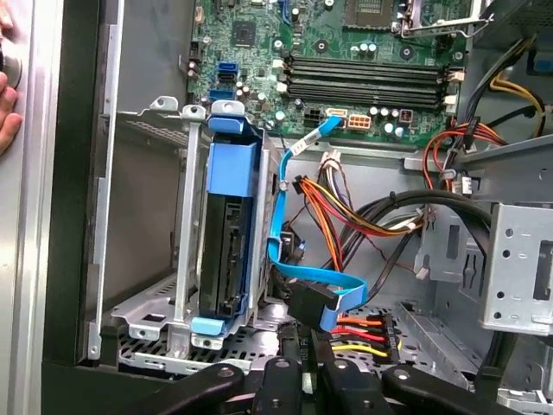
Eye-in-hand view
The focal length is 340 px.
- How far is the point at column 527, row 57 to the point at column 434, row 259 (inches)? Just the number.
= 8.0
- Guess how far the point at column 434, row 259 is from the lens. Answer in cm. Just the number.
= 26.6
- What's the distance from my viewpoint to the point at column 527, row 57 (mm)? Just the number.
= 300
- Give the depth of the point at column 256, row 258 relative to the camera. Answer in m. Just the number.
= 0.190
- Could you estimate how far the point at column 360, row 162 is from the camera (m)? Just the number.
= 0.318
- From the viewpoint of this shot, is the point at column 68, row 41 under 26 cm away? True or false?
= true
